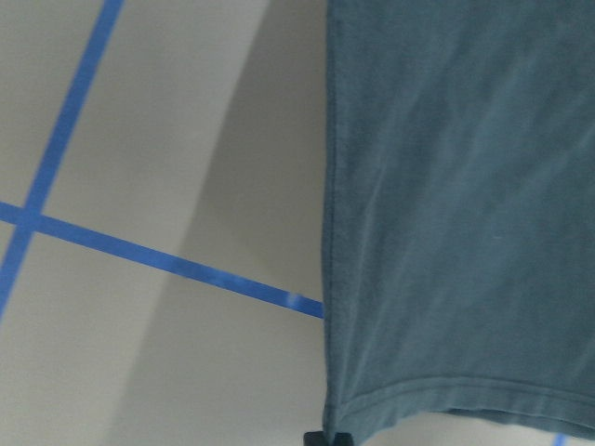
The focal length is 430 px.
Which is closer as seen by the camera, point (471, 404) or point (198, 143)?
point (198, 143)

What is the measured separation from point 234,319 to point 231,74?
6.04 inches

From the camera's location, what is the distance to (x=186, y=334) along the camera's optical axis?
0.270m

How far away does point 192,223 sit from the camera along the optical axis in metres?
0.262

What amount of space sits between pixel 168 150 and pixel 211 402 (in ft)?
0.524

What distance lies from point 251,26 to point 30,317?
0.218 m

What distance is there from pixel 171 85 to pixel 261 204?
0.089 metres

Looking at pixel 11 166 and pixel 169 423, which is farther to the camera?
pixel 169 423

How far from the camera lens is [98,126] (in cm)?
25.0

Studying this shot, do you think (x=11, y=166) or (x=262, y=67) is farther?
(x=262, y=67)

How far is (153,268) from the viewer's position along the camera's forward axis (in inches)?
10.33

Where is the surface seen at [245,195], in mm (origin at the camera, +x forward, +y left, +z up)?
(269, 32, 19)

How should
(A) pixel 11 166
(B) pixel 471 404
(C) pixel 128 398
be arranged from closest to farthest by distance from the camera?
(A) pixel 11 166 → (C) pixel 128 398 → (B) pixel 471 404

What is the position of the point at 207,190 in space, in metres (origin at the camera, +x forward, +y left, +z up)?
(0.264, 0.055, 0.021)

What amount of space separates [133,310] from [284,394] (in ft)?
0.363

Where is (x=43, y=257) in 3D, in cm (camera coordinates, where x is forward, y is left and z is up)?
(24.7, 14.6, -1.9)

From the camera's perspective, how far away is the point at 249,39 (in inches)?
10.62

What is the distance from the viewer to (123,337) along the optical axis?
0.260 meters

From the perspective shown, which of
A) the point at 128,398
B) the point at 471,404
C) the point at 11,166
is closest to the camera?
the point at 11,166

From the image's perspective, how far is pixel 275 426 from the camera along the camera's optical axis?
283 mm

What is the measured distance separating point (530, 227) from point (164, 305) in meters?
0.253

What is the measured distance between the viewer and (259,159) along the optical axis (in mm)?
271

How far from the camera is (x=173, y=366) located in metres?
0.268
